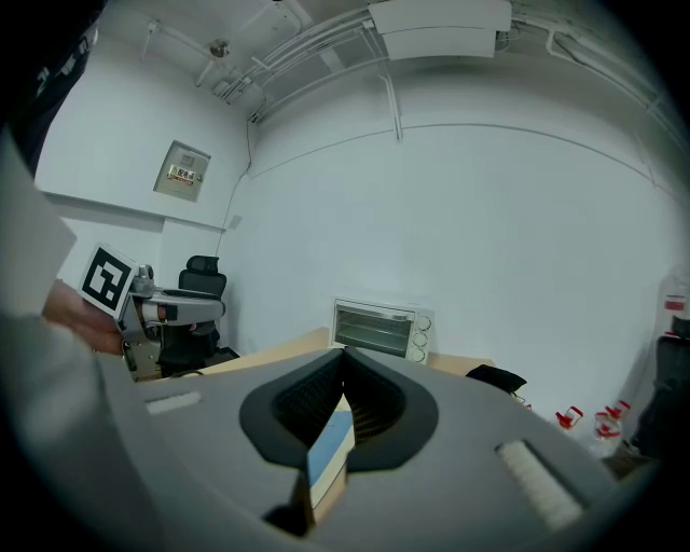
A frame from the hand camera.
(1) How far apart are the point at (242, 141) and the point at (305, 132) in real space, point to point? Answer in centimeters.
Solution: About 92.2 centimeters apart.
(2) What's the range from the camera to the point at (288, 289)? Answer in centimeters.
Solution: Its depth is about 117.8 centimeters.
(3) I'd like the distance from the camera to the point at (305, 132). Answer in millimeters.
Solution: Maybe 1256 millimeters.
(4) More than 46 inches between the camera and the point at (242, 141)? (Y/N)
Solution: Y
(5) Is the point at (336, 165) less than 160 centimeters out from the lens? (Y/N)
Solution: Y
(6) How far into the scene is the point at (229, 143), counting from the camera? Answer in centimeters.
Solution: About 134.4 centimeters from the camera.
